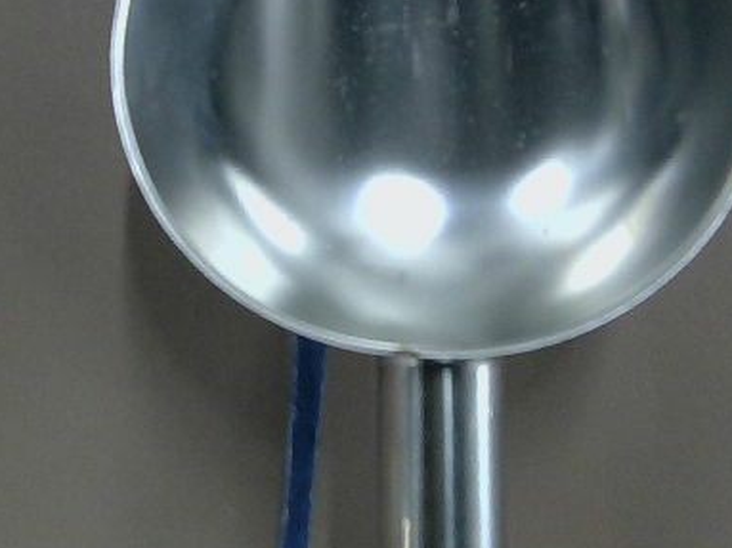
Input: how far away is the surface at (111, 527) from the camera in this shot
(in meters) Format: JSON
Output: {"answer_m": 0.181}
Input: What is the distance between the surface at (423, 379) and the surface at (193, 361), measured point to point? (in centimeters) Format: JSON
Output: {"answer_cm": 6.0}
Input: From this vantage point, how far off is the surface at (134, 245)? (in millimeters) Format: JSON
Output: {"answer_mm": 177}
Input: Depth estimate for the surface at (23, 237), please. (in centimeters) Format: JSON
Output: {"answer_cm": 17.7}
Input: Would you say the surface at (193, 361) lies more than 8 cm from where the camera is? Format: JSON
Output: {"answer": true}
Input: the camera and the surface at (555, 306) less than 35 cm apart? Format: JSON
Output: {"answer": true}
